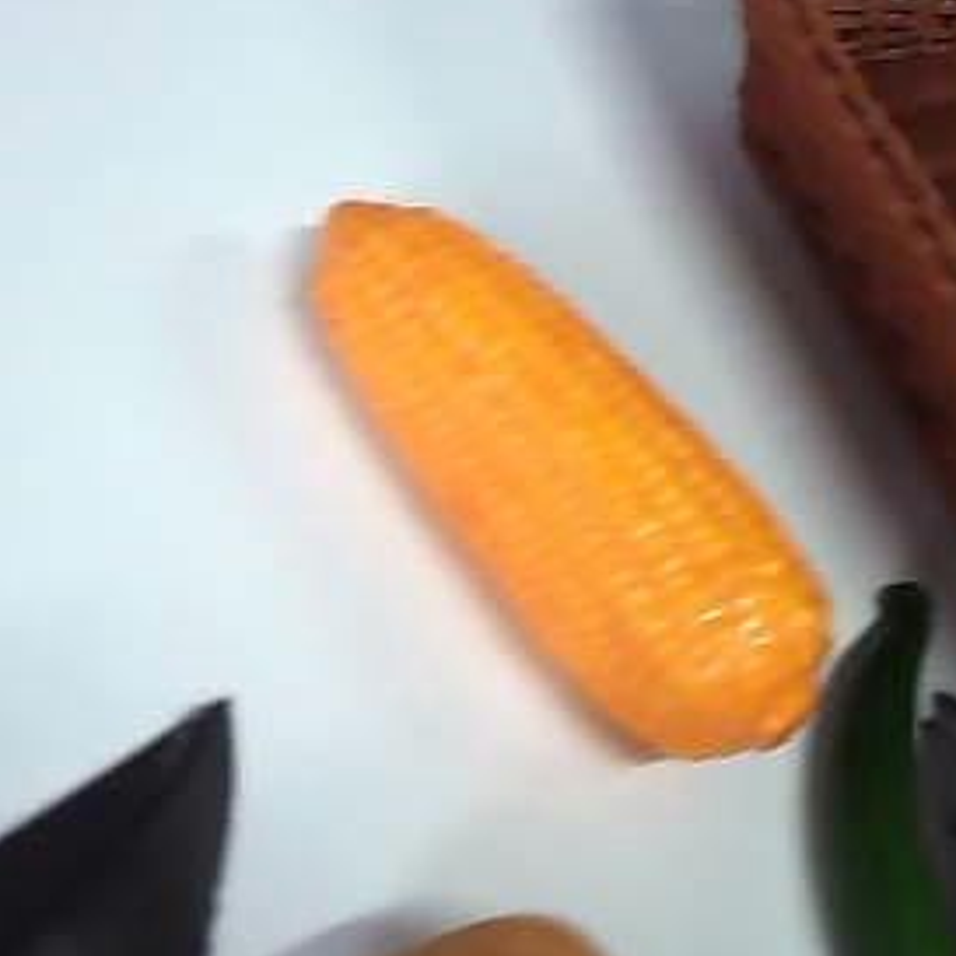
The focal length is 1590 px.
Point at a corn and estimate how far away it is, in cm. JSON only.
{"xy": [635, 555], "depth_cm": 29.1}
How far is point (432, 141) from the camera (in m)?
0.385
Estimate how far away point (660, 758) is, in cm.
32.5
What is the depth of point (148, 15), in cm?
36.7
